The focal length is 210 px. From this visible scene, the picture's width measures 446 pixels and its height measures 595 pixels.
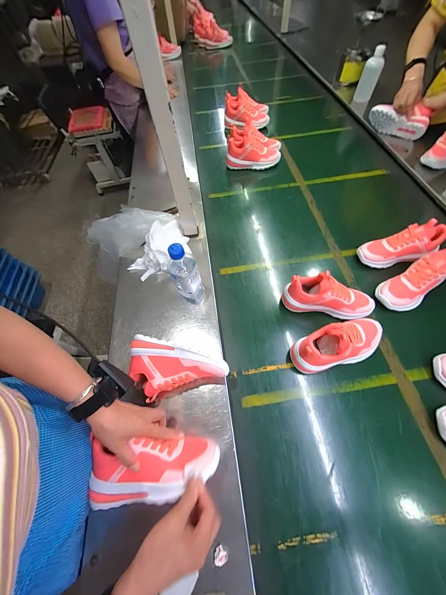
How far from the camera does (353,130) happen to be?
1.042m

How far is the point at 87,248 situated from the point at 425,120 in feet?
6.332

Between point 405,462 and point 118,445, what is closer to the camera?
point 118,445

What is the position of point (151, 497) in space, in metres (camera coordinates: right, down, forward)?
(-0.106, 0.297, 0.318)

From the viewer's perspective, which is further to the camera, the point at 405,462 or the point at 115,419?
the point at 405,462

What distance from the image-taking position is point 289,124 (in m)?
1.227

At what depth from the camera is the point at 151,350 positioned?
42.7 cm

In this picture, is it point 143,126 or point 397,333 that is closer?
point 397,333

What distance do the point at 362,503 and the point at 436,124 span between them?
122.1 centimetres

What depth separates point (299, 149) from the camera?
4.250ft

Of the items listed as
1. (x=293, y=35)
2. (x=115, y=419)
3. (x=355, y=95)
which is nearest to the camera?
(x=115, y=419)

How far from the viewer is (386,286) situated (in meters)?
0.538

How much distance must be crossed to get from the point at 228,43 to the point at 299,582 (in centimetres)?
262.4

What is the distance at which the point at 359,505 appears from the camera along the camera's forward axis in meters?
0.380

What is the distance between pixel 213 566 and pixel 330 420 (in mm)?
306

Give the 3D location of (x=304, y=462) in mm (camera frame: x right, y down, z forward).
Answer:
(155, 314, 408)

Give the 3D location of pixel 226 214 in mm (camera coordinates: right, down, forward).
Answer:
(11, -295, 760)

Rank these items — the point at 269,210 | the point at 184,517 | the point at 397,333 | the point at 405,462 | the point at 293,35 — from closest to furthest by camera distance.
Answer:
the point at 184,517 → the point at 405,462 → the point at 397,333 → the point at 269,210 → the point at 293,35

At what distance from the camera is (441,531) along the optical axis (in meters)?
0.359

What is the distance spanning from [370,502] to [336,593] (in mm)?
138

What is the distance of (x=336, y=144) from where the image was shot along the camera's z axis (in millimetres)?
1169

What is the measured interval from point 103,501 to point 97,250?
158.0 centimetres

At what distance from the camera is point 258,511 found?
0.381 meters
